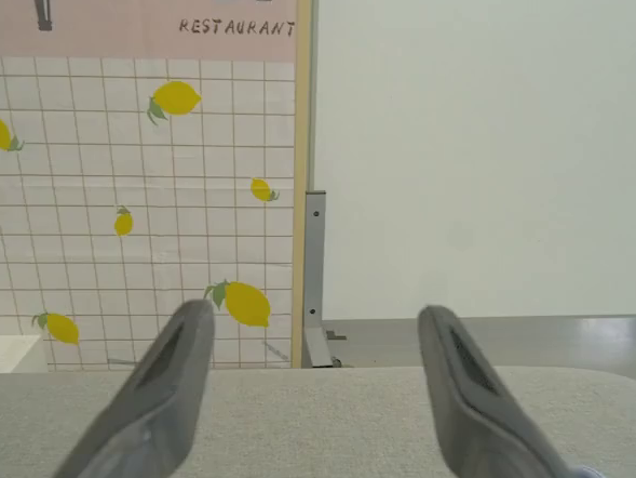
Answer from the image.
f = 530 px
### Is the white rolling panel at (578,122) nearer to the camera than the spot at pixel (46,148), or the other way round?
the spot at pixel (46,148)

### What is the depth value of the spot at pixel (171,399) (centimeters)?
8.4 cm

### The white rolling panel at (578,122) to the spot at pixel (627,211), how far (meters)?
0.231 m

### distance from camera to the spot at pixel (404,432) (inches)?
15.1 in

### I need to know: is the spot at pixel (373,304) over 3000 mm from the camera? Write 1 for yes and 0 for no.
0

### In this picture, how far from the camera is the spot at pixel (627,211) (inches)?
45.3 in

